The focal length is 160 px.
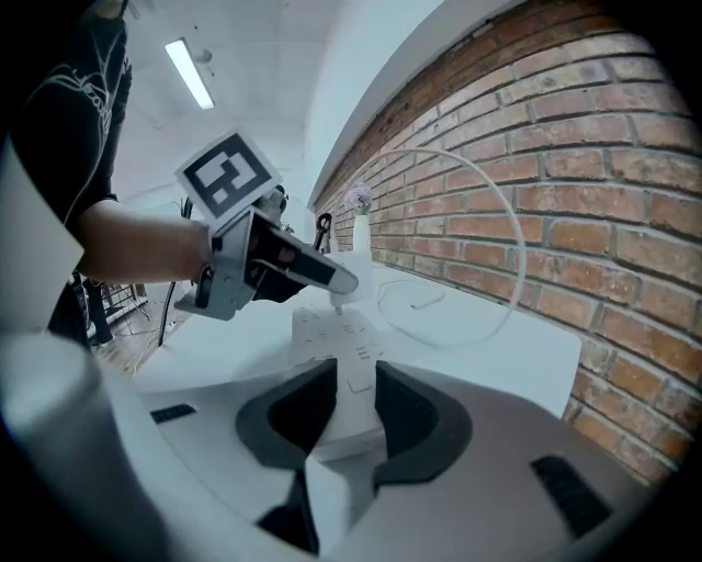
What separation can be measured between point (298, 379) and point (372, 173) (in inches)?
35.45

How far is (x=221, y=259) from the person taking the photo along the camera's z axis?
107mm

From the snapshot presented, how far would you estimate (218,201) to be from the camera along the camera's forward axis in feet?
0.303

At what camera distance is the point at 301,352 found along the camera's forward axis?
137mm

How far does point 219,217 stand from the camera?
0.312ft

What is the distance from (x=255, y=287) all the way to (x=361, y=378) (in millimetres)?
130

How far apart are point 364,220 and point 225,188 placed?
597 mm

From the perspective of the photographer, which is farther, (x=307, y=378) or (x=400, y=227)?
(x=400, y=227)

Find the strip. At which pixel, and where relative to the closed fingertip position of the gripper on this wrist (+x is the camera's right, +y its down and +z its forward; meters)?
[329, 340], offset (-0.014, 0.002, 0.041)

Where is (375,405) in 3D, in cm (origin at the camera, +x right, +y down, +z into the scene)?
(1.6, 8.5, 9.7)

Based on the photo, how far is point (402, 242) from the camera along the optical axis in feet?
1.967

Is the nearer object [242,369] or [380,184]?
[242,369]

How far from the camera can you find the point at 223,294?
13.0cm

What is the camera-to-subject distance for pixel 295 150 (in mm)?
2393

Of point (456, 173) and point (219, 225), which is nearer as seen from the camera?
point (219, 225)

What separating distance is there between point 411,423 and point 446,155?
1.793ft

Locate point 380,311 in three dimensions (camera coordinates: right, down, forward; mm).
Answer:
(50, 54, 294)

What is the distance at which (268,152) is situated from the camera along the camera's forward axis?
7.355ft
